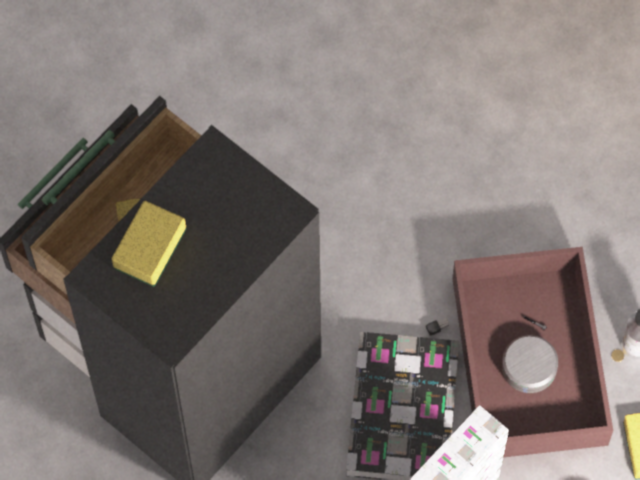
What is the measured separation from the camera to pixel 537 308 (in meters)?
3.94

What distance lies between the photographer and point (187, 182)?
3397 mm

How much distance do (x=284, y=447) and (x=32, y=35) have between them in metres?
0.82

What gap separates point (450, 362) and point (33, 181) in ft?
2.40

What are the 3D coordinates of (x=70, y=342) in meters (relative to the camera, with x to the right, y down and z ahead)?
(-0.366, 0.150, 3.703)

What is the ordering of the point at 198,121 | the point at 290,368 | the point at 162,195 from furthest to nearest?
the point at 198,121 → the point at 290,368 → the point at 162,195

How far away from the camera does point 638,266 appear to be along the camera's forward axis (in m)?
3.96

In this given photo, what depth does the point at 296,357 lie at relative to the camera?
12.415ft

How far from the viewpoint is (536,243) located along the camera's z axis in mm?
3980

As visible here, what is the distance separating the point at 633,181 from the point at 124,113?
900 millimetres

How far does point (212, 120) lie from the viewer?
4.07m

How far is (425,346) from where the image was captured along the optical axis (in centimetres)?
388.1

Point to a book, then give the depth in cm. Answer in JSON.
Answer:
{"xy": [400, 404], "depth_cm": 384.6}

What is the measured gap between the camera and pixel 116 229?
3372mm

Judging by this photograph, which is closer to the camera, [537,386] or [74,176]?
[74,176]

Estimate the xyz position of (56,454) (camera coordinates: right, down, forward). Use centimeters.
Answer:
(-40.2, 32.7, 385.2)

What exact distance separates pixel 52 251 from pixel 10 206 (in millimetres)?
579

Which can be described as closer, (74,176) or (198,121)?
(74,176)
